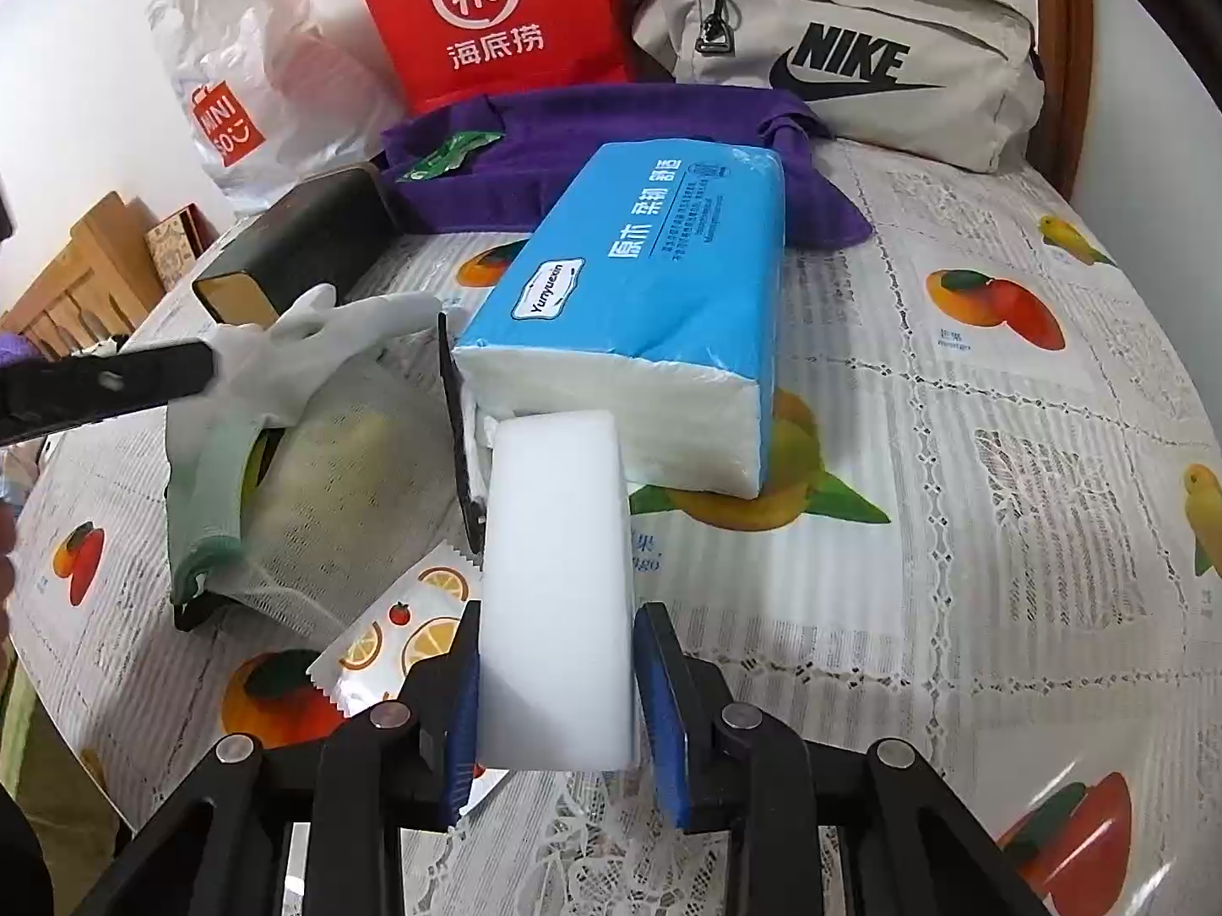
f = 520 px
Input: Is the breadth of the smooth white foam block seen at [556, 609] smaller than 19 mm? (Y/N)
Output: N
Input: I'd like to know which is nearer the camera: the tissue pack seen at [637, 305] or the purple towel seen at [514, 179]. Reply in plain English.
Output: Should be the tissue pack.
